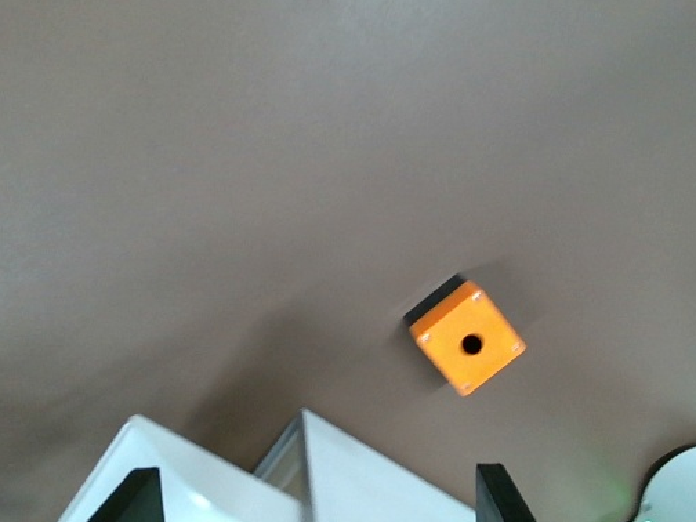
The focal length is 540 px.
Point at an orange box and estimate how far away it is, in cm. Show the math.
Location: (459, 327)
Opposite edges: (432, 294), (495, 373)
Size in pixels = sqrt((495 - 432)^2 + (373 - 294)^2) = 101 px
Actual size: about 9.8 cm
Depth = focal length * actual size / size in pixels = 540 * 9.8 / 101 = 52.4 cm
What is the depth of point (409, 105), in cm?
48.3
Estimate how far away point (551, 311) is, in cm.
55.3
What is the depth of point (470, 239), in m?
0.52
